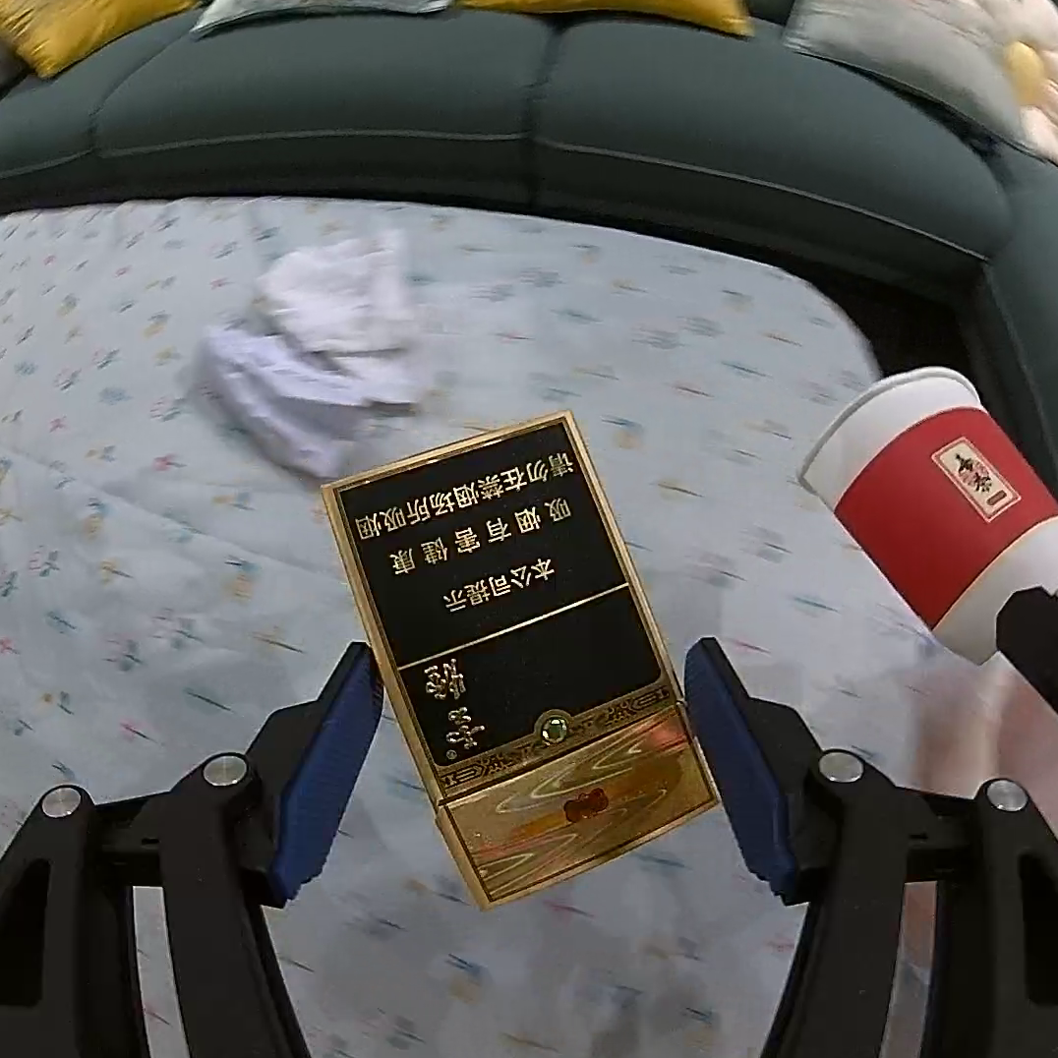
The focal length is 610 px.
1. How wide should I open the fingers to get around the small gold box near x=502, y=604?
(A) 5.4 centimeters
(B) 2.8 centimeters
(C) 1.4 centimeters
(A) 5.4 centimeters
2. So which is further, the red paper cup or the small gold box near x=502, y=604?
(A) the small gold box
(B) the red paper cup
(B) the red paper cup
